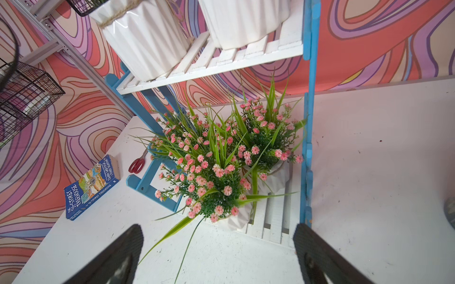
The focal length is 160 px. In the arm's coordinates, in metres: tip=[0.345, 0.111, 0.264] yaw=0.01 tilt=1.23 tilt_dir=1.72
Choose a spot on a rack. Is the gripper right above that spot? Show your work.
Rack: pixel (296, 42)
Spot straight below the gripper: (272, 276)
Error right in the picture ≈ 0.080 m
Error up in the picture ≈ 0.123 m
Picture right, in the arm's axes = (cos(yaw), sin(yaw)) = (cos(0.01), sin(0.01)) = (1.000, 0.010)
Picture up, in the arm's axes = (-sin(yaw), cos(yaw)) = (-0.010, 1.000)
Move = error right · picture right + error up · picture up = 0.080 · (1.000, 0.010) + 0.123 · (-0.010, 1.000) = (0.079, 0.124) m
New position = tip + move = (0.345, 0.111) + (0.079, 0.124) = (0.424, 0.235) m
Distance to move = √(0.079² + 0.124²) = 0.147 m
Lined up (within 0.02 m)? 0.147 ≥ 0.02, so no
